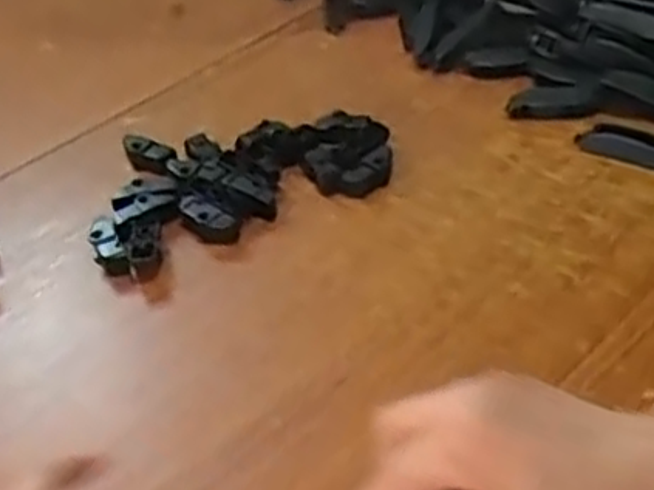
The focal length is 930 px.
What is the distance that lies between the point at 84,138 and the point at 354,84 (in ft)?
0.715

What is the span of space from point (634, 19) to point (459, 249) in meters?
0.244

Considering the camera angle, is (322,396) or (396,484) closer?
(396,484)

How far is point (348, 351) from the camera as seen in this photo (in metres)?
0.536

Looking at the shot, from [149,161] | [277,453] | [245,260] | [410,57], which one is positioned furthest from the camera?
[410,57]

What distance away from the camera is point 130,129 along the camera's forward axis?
28.03 inches

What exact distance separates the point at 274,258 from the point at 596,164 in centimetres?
23.5

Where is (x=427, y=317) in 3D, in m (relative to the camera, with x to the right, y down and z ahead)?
(0.059, 0.043, 0.552)

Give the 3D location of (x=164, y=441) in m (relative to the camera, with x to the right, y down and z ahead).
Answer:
(-0.088, 0.107, 0.501)

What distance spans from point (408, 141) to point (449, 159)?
35 mm

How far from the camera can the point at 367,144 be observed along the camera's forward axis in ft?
2.179

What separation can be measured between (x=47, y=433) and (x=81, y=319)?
0.290ft

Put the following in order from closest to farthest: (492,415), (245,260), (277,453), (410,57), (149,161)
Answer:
(492,415)
(277,453)
(245,260)
(149,161)
(410,57)

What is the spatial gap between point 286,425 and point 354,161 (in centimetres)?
21.6

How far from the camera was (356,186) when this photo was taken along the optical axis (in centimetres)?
63.9

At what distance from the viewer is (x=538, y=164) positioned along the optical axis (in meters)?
0.658

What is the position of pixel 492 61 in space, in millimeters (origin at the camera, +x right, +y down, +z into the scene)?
(131, -146, 740)

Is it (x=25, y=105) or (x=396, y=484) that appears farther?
(x=25, y=105)

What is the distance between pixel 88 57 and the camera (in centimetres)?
82.0

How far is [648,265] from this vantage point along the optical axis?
57.6cm

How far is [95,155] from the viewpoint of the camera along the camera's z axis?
699 mm

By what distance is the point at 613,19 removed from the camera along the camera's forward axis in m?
0.704

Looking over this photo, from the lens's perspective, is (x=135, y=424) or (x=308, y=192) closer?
(x=135, y=424)
